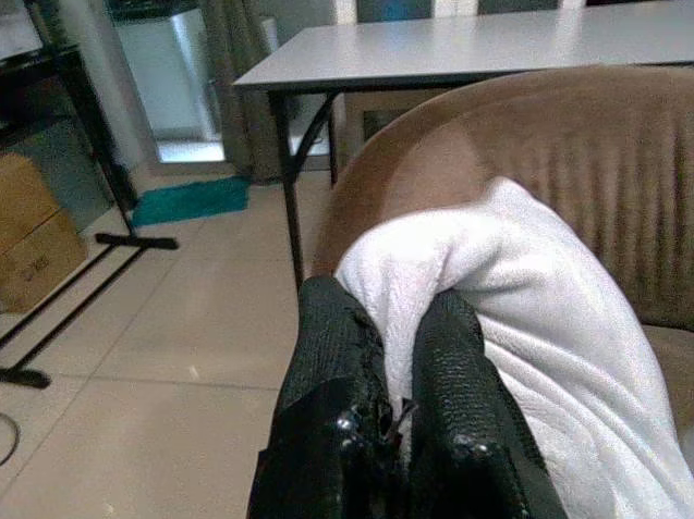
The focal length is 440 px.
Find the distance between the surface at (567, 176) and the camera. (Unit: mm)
The camera sees the surface at (567, 176) at a depth of 619 millimeters.
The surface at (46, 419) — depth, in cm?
In camera coordinates, the surface at (46, 419) has a depth of 106.7 centimeters.
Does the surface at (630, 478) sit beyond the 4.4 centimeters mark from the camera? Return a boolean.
True
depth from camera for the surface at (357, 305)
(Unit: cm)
The surface at (357, 305) appears at a camera distance of 7.4 centimeters.
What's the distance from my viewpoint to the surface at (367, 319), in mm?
Relative to the camera, the surface at (367, 319) sits at a depth of 72 millimeters.
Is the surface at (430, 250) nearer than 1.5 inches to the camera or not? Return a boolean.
False
